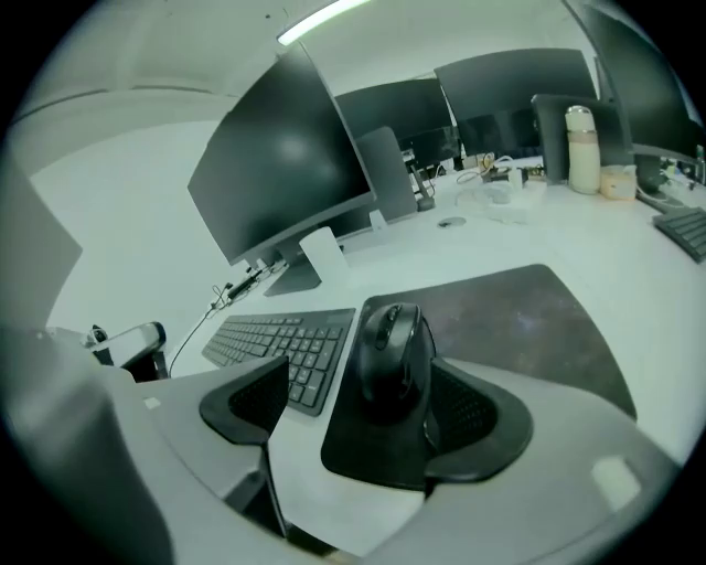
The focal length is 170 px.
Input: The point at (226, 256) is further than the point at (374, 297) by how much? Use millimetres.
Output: 249 mm
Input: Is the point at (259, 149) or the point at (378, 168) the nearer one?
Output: the point at (259, 149)
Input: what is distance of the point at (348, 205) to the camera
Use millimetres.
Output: 280 mm
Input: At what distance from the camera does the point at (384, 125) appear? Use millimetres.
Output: 476 mm
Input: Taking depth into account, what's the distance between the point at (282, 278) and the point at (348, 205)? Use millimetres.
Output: 309 mm
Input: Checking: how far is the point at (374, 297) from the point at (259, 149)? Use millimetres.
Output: 354 mm
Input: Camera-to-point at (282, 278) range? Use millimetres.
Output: 475 mm
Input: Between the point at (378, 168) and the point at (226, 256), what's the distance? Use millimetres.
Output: 554 mm
